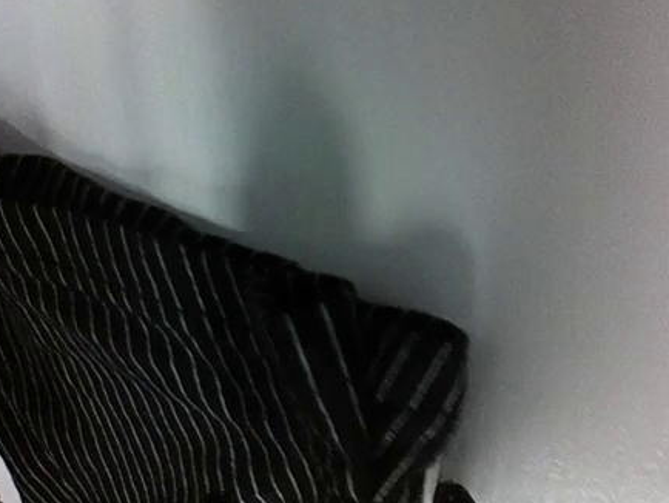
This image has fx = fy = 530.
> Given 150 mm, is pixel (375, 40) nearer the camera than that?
yep
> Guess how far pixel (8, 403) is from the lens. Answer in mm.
147 mm
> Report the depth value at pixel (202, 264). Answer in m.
0.095 m
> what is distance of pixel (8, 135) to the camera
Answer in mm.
122 mm
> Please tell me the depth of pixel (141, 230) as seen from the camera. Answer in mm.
99 mm
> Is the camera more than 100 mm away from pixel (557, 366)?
nope
